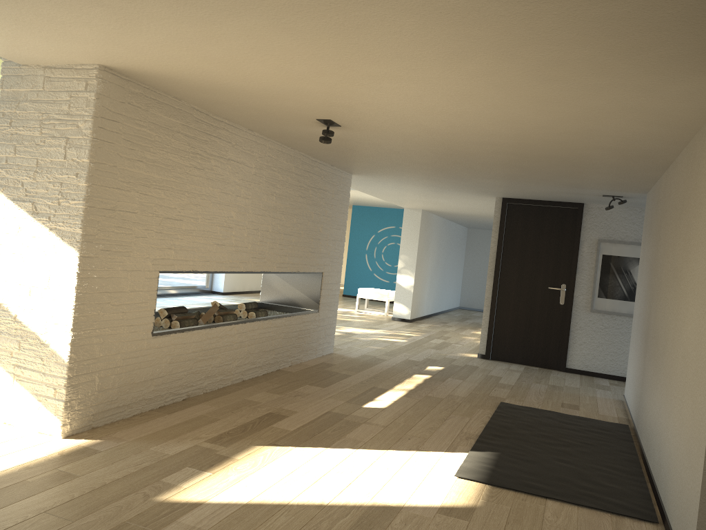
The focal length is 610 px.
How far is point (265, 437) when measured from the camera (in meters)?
3.55

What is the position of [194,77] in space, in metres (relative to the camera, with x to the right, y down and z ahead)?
(-0.84, -0.95, 3.22)

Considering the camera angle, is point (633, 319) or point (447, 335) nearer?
point (633, 319)

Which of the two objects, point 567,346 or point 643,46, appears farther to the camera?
point 567,346

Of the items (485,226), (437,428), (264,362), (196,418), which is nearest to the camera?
(196,418)

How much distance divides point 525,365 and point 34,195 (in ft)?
18.6

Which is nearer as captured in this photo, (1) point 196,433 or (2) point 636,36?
(2) point 636,36

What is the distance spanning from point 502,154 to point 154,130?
243 cm

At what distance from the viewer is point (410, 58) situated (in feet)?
8.30

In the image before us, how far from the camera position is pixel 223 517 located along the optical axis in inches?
98.0

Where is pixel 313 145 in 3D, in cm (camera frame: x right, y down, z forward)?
(-33, -91, 502)

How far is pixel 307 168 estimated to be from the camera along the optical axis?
18.3 feet

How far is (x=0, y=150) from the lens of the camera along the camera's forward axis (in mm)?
3380

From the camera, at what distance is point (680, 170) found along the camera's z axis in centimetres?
370

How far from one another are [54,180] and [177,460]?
1599 millimetres

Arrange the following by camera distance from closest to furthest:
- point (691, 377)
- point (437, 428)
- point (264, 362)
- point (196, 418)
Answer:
point (691, 377) < point (196, 418) < point (437, 428) < point (264, 362)

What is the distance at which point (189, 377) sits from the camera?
421 centimetres

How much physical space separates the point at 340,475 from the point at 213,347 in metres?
1.70

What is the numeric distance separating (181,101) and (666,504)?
3.47m

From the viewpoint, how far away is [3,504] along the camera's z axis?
2.41 metres

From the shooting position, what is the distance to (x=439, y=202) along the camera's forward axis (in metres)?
8.85

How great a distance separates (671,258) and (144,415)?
333cm

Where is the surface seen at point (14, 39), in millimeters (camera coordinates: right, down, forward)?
(-1595, -1022, 2877)
